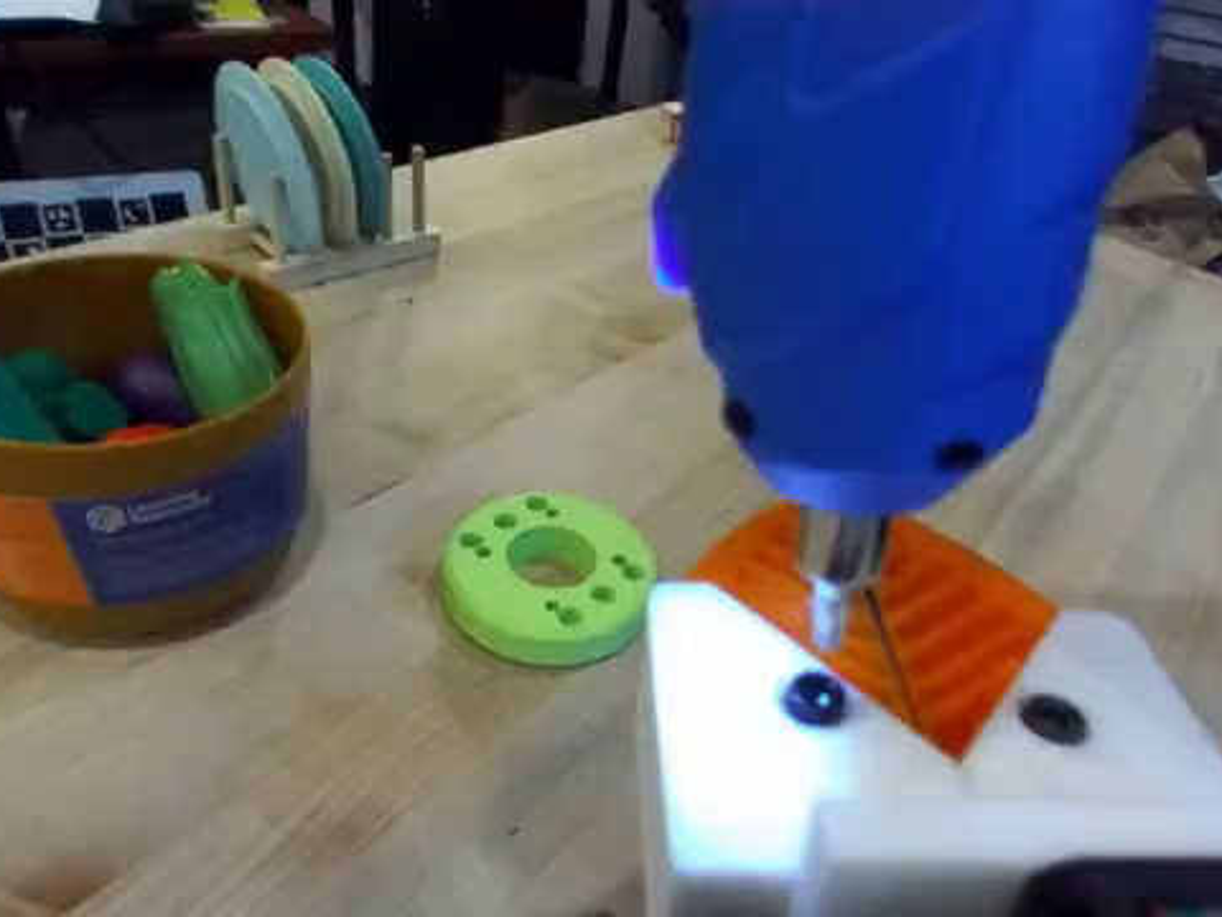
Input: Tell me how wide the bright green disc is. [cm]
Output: 8.6
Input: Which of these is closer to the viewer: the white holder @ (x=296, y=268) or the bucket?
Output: bucket
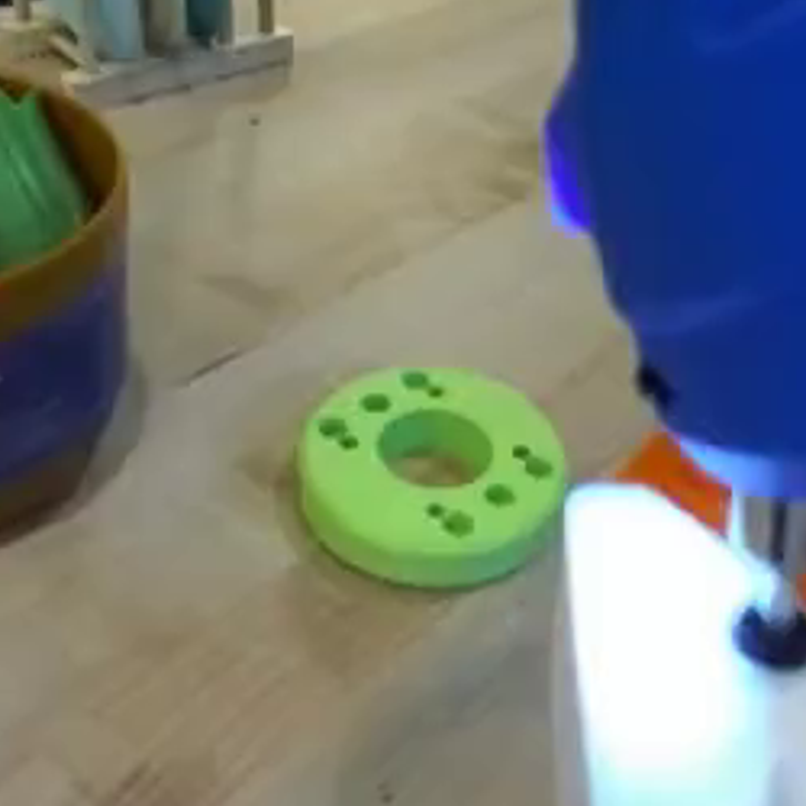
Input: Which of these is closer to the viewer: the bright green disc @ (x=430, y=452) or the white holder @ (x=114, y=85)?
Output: bright green disc
